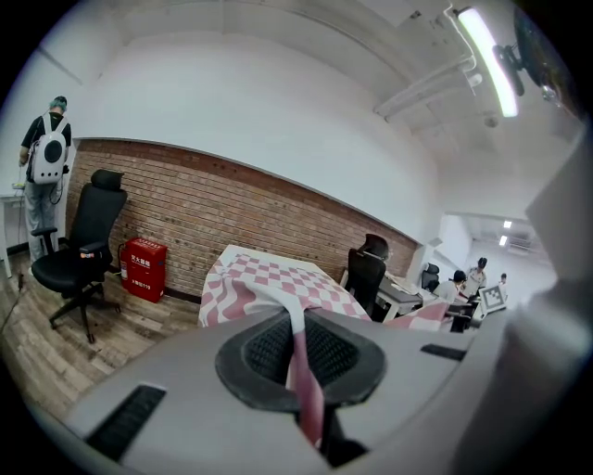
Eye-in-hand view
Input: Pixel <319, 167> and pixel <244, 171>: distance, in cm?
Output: 63.0
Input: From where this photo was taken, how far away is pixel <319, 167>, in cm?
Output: 108.1
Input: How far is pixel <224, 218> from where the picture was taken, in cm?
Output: 111.8
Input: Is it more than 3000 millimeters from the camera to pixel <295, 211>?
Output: nope
